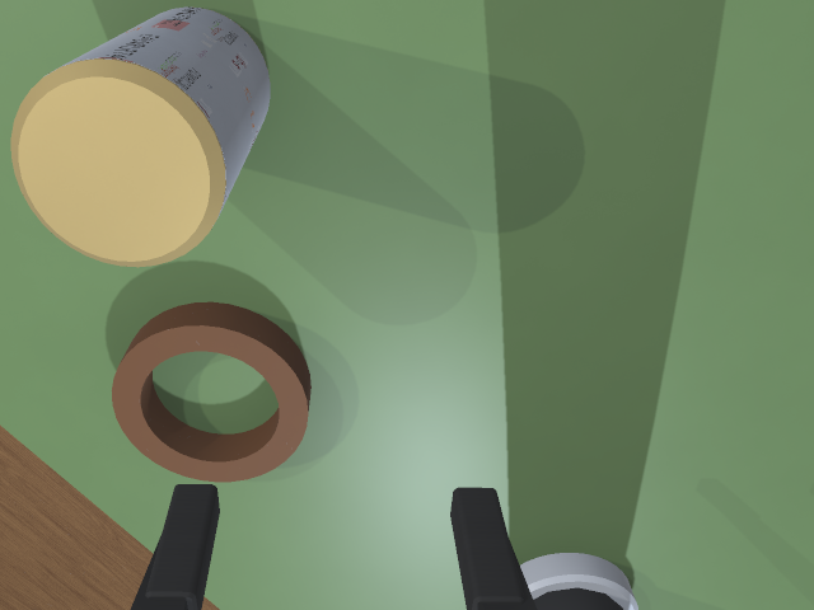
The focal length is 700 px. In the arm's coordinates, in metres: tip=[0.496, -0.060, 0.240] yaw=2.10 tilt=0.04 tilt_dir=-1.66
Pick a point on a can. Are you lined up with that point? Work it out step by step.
Can: at (143, 136)
Going straight down, the gripper lands at: (354, 133)
Error right in the image ≈ -0.060 m
Error up in the image ≈ 0.034 m
Image right, in the arm's axes = (cos(yaw), sin(yaw)) = (cos(2.10), sin(2.10)) = (-0.505, 0.863)
Image up, in the arm's axes = (-sin(yaw), cos(yaw)) = (-0.863, -0.505)
Move = error right × image right + error up × image up = -0.060 × (-0.505, 0.863) + 0.034 × (-0.863, -0.505) = (0.001, -0.069) m
Target = tip + move = (0.496, -0.060) + (0.001, -0.069) = (0.497, -0.129) m
Distance to move = √(0.001² + (-0.069)²) = 0.069 m
Lined up (within 0.02 m)? 0.069 ≥ 0.02, so no
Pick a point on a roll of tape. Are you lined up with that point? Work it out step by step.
Roll of tape: at (195, 444)
Going straight down, the gripper lands at: (354, 133)
Error right in the image ≈ -0.090 m
Error up in the image ≈ -0.181 m
Image right, in the arm's axes = (cos(yaw), sin(yaw)) = (cos(2.10), sin(2.10)) = (-0.505, 0.863)
Image up, in the arm's axes = (-sin(yaw), cos(yaw)) = (-0.863, -0.505)
Move = error right × image right + error up × image up = -0.090 × (-0.505, 0.863) + (-0.181) × (-0.863, -0.505) = (0.202, 0.014) m
Target = tip + move = (0.496, -0.060) + (0.202, 0.014) = (0.698, -0.046) m
Distance to move = √(0.202² + 0.014²) = 0.202 m
Lined up (within 0.02 m)? 0.202 ≥ 0.02, so no
